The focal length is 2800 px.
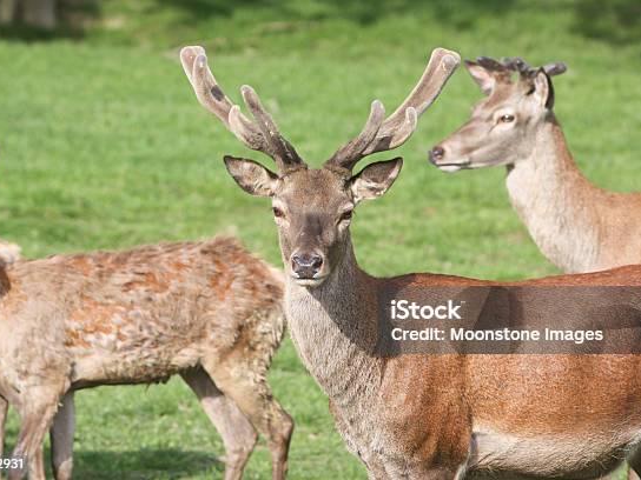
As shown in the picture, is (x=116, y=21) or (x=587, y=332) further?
(x=116, y=21)

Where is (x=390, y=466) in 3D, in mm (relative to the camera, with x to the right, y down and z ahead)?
(284, 920, 11360)

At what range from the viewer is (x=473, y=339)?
11596 mm

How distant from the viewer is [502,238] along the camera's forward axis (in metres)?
27.4

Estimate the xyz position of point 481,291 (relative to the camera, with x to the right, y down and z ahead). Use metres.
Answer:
(0.69, 0.22, 12.03)

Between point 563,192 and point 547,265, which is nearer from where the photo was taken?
point 563,192

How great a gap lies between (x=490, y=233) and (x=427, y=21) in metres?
18.3

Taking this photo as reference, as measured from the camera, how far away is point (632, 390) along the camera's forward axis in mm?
11473

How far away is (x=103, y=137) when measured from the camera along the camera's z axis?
33.2 metres

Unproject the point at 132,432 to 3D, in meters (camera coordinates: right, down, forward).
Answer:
(-1.21, 1.24, 18.04)

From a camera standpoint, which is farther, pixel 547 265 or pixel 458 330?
pixel 547 265

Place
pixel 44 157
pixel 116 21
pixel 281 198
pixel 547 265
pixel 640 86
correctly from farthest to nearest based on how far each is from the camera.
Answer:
pixel 116 21 > pixel 640 86 > pixel 44 157 > pixel 547 265 > pixel 281 198

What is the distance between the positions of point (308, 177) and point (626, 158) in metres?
20.7

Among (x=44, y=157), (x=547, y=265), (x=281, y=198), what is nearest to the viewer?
(x=281, y=198)

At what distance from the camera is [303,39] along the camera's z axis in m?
44.7

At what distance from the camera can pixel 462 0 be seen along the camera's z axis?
157 ft

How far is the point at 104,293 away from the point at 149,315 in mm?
345

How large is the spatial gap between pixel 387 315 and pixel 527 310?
23.5 inches

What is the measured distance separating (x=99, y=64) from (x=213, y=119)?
535 centimetres

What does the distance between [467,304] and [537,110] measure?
23.0ft

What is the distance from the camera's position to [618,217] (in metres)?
17.8

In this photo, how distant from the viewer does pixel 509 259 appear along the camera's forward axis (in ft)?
85.4

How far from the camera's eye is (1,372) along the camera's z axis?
15143 mm
